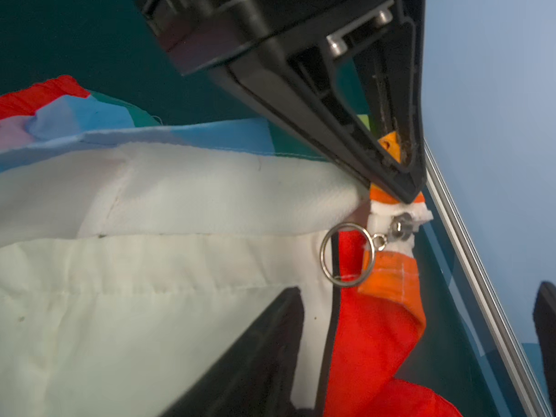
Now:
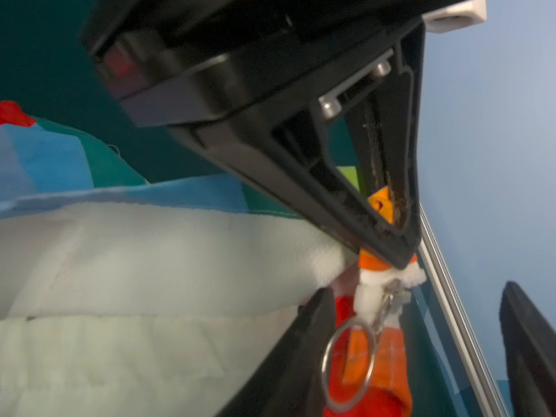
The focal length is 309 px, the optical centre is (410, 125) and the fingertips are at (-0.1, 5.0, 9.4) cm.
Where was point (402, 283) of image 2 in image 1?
[411, 216]
